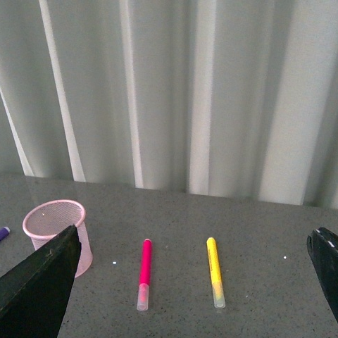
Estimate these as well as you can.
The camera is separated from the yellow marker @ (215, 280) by 429 millimetres.
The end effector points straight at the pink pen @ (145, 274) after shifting 43 millimetres to the left and 288 millimetres down.
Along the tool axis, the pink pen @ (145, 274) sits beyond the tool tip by 224 millimetres.
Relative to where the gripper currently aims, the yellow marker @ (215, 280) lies 65 millimetres to the right and 289 millimetres down.
